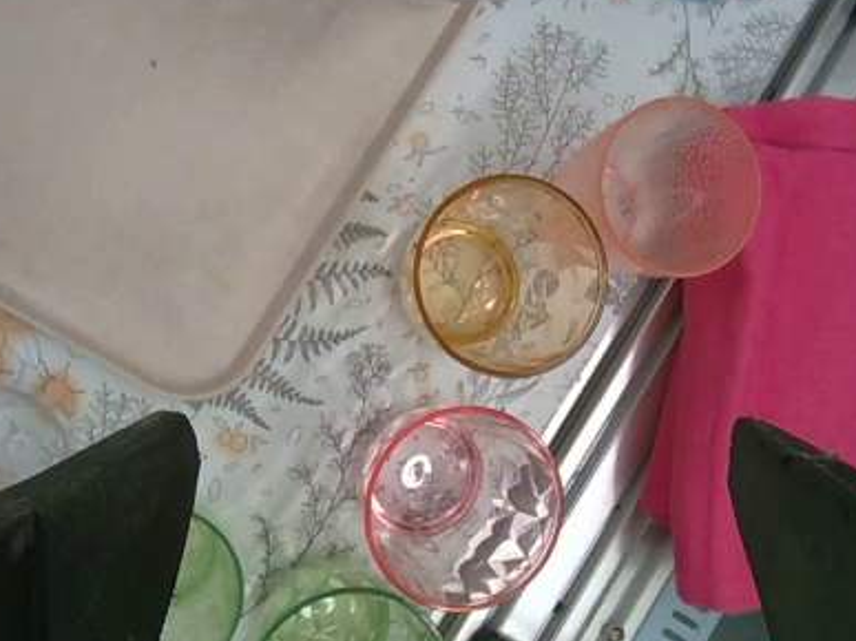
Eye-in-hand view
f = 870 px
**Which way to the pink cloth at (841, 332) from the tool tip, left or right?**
right

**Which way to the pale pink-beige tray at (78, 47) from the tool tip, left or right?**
left

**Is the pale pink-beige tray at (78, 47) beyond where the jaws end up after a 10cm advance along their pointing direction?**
yes

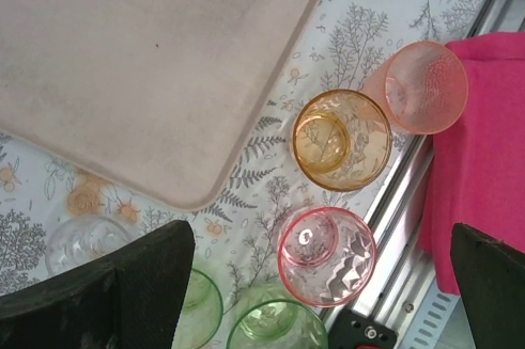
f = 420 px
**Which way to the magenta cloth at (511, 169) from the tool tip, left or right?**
right

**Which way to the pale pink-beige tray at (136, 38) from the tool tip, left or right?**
left

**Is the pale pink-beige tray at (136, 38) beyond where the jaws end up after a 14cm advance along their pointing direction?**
yes

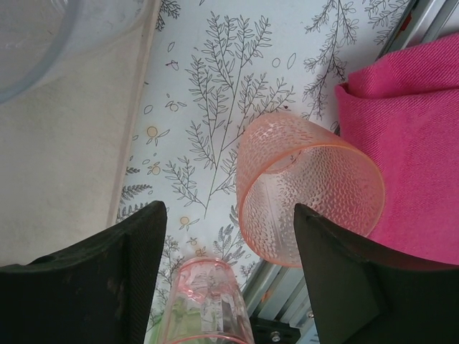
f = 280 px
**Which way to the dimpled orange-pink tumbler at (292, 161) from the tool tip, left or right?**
right

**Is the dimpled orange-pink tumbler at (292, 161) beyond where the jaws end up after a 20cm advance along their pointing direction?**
no

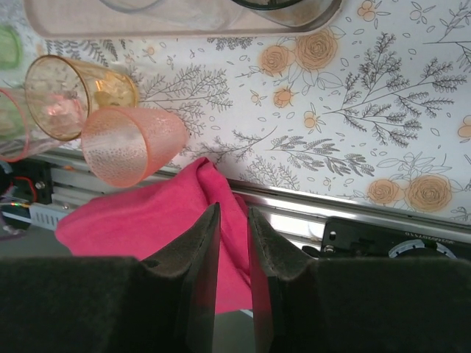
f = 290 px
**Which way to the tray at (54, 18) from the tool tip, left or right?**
left

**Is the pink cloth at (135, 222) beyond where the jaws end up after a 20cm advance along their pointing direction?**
no

